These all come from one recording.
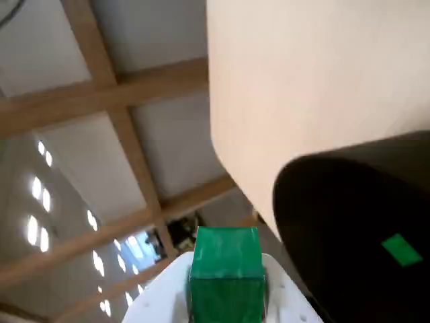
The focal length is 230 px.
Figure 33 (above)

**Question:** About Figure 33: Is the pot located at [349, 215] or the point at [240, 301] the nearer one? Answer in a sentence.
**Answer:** I'd say the point at [240, 301].

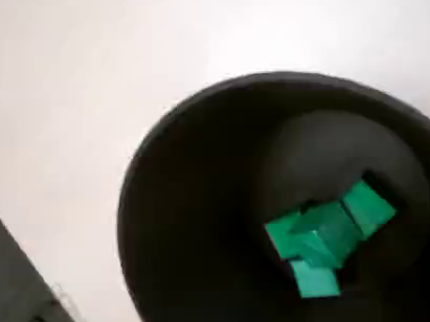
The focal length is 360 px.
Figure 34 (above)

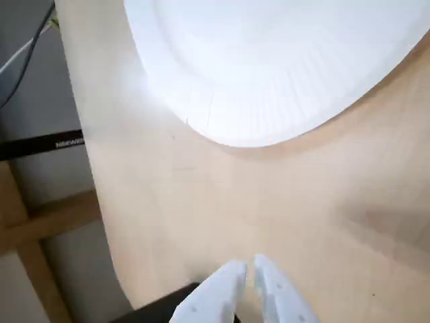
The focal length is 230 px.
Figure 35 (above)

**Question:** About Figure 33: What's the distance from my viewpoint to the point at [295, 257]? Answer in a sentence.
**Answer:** I'd estimate 18.8 cm.

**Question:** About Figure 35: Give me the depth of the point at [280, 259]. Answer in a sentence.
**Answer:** It's about 14.7 cm away.

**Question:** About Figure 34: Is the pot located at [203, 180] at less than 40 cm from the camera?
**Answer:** Yes

